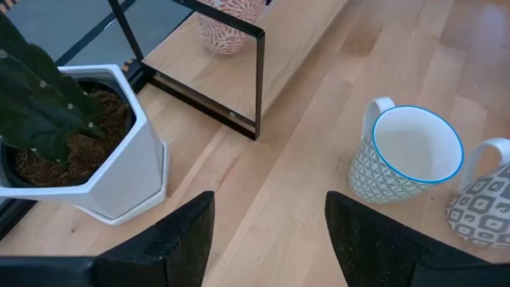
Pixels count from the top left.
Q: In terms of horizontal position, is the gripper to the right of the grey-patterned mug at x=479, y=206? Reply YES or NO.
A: NO
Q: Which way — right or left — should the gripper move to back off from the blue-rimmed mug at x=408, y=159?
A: Left
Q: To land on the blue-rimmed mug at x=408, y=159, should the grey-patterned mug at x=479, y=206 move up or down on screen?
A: Up
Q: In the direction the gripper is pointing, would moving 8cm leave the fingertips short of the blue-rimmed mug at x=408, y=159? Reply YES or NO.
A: YES
